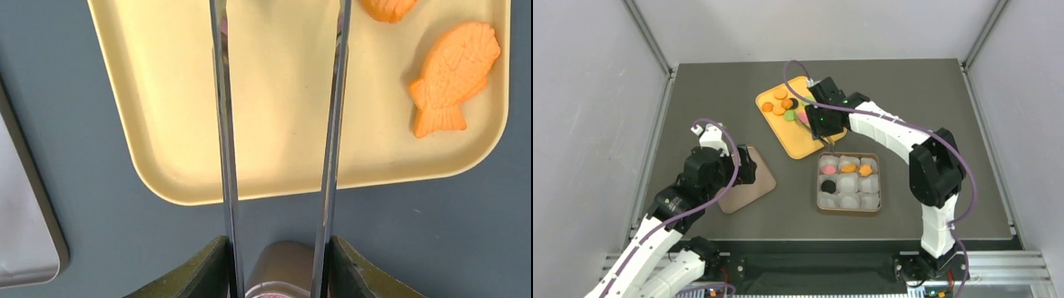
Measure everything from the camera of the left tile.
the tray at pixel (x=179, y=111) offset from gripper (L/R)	Left 64 mm
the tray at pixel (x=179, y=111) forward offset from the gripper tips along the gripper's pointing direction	103 mm
